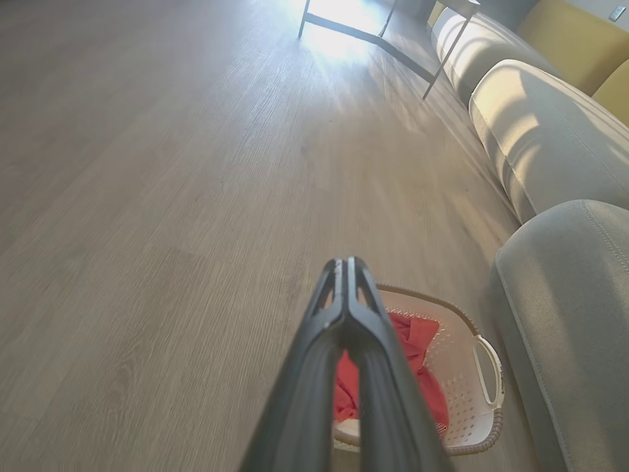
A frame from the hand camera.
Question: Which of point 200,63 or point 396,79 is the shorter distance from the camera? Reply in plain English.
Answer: Point 200,63 is nearer the lens.

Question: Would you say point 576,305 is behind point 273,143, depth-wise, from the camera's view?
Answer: no

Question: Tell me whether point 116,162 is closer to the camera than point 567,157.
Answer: yes

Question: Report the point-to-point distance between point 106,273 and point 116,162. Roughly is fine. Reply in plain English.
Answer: About 294 mm.

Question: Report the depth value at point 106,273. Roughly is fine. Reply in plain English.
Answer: Depth: 580 mm.

